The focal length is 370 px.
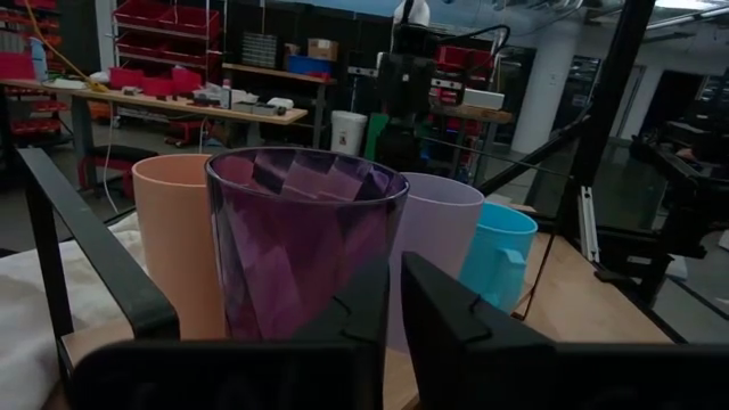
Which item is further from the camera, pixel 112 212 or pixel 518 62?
pixel 518 62

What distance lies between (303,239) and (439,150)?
3.753m

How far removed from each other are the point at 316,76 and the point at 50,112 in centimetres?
264.1

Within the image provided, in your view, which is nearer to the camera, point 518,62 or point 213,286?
point 213,286

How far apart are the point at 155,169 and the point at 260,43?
4907 millimetres

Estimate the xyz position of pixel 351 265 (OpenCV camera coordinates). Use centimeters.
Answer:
(-0.6, 2.3, 15.0)

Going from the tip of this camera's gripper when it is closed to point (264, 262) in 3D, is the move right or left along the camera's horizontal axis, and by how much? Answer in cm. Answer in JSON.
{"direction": "left", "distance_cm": 5.0}

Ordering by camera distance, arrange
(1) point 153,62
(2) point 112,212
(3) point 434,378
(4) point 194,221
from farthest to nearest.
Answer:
(1) point 153,62 > (2) point 112,212 > (4) point 194,221 > (3) point 434,378

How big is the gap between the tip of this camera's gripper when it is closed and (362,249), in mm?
41

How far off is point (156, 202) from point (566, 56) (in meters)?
5.669

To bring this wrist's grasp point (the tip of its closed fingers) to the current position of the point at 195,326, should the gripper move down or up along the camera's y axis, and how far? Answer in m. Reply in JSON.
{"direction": "down", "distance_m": 0.059}

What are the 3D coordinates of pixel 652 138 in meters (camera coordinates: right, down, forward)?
(0.710, -0.175, 0.907)

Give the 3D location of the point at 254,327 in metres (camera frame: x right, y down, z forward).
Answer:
(-0.048, 0.051, 0.157)

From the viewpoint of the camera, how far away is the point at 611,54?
0.650 metres

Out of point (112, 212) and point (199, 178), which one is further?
point (112, 212)

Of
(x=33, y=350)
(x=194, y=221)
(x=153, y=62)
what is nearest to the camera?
(x=194, y=221)

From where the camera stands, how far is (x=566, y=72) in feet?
15.742

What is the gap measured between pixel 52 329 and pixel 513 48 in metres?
5.497

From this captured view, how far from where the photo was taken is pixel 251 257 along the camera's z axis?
145mm

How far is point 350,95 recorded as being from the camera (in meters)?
4.876

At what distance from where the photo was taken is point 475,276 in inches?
13.70

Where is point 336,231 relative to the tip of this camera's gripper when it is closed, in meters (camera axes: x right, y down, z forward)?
(-0.022, -0.010, 0.030)

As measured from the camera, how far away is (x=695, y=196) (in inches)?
27.54

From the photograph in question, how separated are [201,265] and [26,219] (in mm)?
2898

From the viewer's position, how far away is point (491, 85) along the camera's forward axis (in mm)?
4356

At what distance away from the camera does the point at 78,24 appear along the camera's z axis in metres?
4.185

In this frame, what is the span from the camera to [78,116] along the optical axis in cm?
250.9
